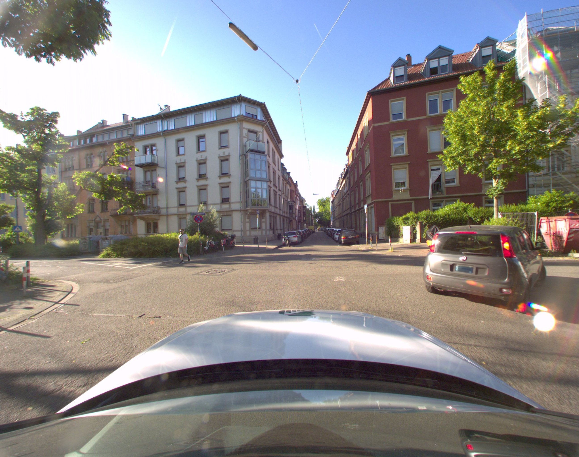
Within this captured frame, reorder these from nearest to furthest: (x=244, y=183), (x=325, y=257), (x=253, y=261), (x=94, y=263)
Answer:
(x=253, y=261) < (x=325, y=257) < (x=94, y=263) < (x=244, y=183)

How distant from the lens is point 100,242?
17.6 m

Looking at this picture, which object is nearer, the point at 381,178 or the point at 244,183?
the point at 381,178

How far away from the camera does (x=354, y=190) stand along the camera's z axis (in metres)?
33.7

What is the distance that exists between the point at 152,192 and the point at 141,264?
68.2 ft

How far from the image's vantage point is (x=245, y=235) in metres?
25.2

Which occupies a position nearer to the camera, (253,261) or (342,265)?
(342,265)

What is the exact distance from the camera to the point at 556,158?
17.7 metres

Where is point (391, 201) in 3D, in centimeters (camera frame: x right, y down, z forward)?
(945, -244, 2083)

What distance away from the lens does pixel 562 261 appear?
8.38 meters

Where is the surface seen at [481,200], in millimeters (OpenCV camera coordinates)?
(16305, -2294, 18797)

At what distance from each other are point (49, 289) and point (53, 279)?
2843mm

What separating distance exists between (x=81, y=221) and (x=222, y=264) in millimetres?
36690

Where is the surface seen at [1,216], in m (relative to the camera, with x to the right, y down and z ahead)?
(-31.46, -1.12, 23.33)

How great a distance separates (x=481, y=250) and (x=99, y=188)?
28920 mm

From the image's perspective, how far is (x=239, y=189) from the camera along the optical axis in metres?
25.4

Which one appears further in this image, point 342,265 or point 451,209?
point 451,209

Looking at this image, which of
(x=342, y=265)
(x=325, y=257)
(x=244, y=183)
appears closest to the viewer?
(x=342, y=265)

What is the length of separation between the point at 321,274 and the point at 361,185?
77.9 ft

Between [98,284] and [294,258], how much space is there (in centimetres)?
787

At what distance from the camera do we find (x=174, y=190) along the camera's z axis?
28.0 meters

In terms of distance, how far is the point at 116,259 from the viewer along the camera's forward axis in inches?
607

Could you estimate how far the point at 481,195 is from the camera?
61.7ft
